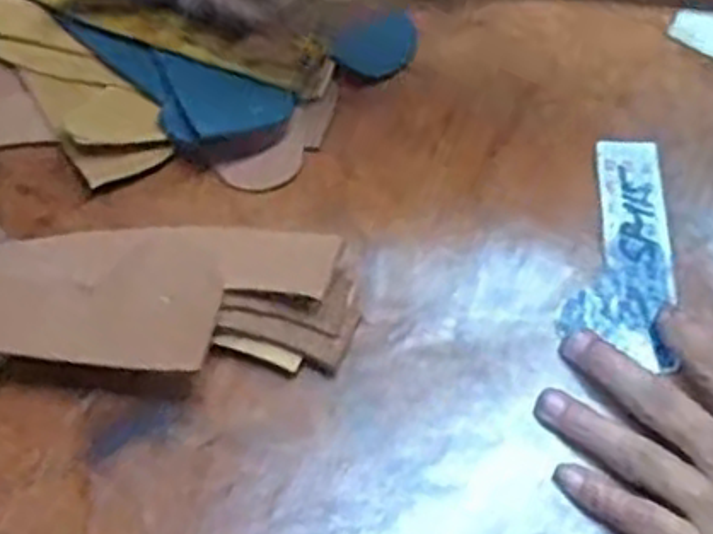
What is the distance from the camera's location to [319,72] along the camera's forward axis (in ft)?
1.793

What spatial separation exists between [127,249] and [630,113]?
0.861 ft

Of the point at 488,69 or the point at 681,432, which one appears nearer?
the point at 681,432

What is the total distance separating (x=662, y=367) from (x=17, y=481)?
29.0cm

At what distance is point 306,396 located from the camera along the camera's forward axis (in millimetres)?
475

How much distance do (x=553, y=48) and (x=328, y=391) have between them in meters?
0.228

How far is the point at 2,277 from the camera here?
46.4 cm

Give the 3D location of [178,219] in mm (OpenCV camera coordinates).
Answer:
(-90, -24, 519)

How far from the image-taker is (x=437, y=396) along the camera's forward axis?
1.568 feet

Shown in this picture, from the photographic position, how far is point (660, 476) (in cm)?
44.2

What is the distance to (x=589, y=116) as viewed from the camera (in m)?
0.541

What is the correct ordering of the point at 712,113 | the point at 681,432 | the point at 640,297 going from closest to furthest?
the point at 681,432 < the point at 640,297 < the point at 712,113

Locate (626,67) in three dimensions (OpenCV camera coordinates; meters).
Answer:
(0.142, -0.105, 0.554)

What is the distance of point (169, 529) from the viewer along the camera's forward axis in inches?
17.56

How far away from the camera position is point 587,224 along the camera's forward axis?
512 mm

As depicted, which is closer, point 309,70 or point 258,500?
point 258,500

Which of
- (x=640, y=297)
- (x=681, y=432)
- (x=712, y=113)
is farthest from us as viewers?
(x=712, y=113)

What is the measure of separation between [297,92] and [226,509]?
0.213 metres

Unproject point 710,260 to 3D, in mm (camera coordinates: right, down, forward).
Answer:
(167, -4, 505)

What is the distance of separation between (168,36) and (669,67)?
0.266 m

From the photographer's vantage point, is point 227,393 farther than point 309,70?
No

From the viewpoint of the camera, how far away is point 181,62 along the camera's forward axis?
542 mm

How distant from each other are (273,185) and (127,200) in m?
0.075
